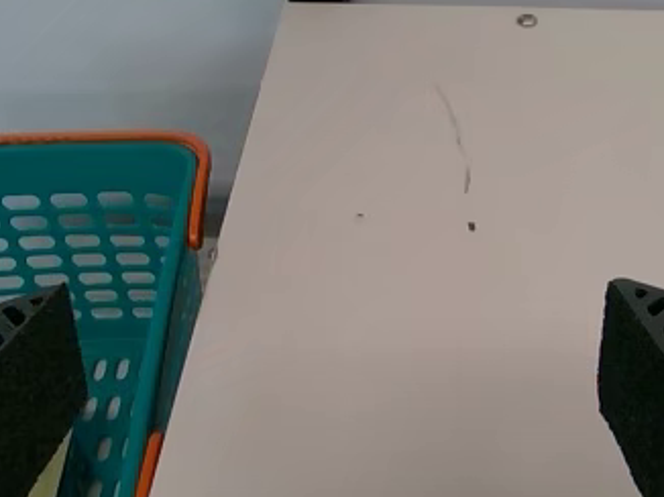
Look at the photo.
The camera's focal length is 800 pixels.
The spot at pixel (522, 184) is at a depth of 43 centimetres.
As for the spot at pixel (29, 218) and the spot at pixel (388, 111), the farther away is the spot at pixel (29, 218).
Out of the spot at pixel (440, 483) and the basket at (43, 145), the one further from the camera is the basket at (43, 145).
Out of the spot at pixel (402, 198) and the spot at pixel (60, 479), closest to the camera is the spot at pixel (402, 198).
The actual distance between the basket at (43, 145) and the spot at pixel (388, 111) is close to 24 centimetres.
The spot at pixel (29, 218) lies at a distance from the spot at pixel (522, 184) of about 36 centimetres.
